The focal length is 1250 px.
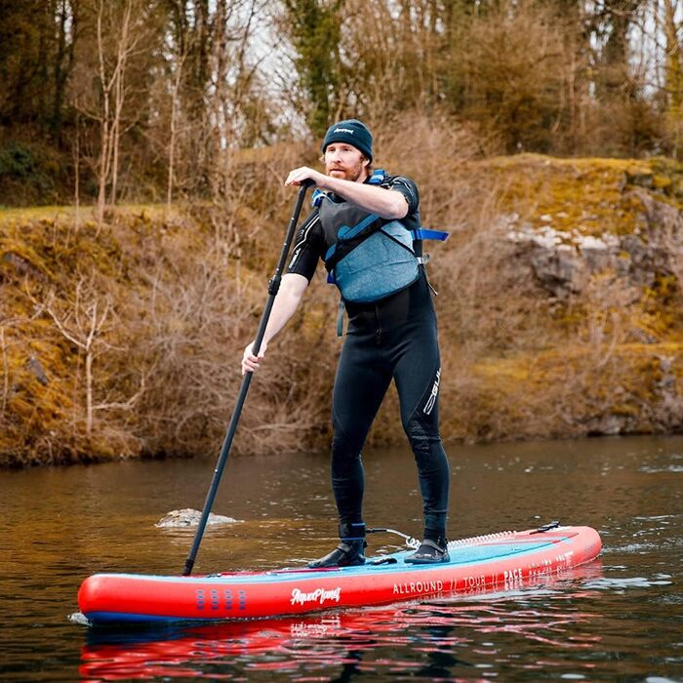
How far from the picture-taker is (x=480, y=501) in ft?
47.1

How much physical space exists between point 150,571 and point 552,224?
30.4m

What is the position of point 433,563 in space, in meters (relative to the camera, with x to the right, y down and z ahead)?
(0.56, 1.35, 7.62)

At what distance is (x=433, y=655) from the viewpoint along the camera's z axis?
227 inches

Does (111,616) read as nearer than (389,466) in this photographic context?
Yes

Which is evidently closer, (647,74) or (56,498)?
(56,498)

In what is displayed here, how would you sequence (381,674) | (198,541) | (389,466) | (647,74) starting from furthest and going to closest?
(647,74)
(389,466)
(198,541)
(381,674)

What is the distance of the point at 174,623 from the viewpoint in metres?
6.41

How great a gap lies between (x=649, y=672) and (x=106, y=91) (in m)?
27.4

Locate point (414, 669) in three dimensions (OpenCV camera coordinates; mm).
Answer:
(318, 1435, 5465)

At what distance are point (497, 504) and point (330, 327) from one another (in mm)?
13307

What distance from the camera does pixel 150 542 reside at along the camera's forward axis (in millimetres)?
10602

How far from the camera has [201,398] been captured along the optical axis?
23.6 meters

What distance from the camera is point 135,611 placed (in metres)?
6.25

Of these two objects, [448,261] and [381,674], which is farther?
[448,261]

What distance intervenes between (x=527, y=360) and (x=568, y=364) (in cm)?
128

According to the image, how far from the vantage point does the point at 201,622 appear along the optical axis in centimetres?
647

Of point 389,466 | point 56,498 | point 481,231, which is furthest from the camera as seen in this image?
point 481,231

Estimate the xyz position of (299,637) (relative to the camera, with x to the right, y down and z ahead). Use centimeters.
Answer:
(-21, 148, 625)

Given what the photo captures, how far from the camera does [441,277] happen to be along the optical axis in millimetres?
30844

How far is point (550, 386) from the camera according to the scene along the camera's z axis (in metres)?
30.7

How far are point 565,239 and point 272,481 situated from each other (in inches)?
841

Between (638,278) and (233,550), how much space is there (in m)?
29.3
